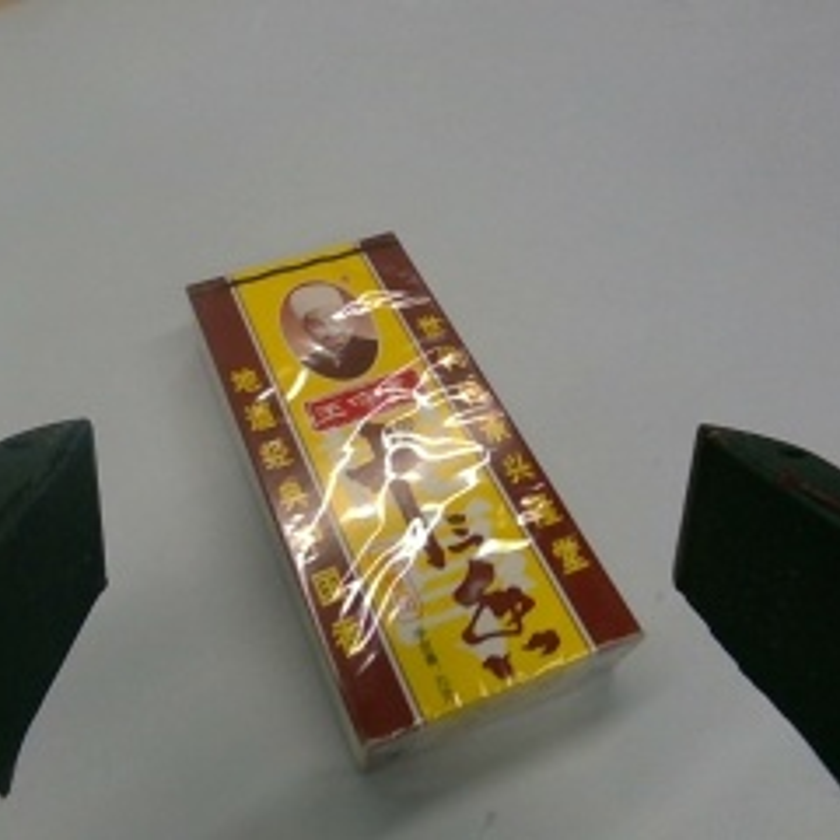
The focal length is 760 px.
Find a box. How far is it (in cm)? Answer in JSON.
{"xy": [460, 603], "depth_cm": 14.5}
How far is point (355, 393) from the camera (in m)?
0.173
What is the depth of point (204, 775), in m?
0.150
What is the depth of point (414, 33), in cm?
30.2
